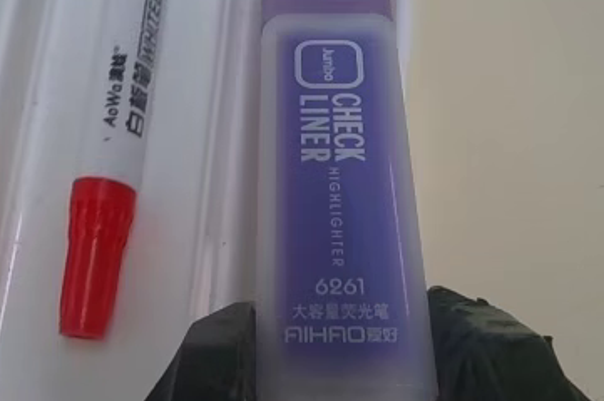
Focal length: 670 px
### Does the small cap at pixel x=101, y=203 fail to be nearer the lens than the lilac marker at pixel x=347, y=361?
yes

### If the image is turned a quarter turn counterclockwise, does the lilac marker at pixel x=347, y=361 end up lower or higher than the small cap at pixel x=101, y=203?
higher

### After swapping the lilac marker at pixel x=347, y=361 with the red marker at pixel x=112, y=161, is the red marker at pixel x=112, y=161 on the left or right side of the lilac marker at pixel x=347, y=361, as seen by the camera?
right

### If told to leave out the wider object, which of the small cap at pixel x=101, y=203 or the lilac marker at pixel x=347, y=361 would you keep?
the small cap

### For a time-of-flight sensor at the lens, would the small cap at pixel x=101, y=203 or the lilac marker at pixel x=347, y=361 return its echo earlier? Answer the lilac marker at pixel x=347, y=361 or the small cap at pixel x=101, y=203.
the lilac marker

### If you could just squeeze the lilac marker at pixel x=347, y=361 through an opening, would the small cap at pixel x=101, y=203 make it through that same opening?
yes

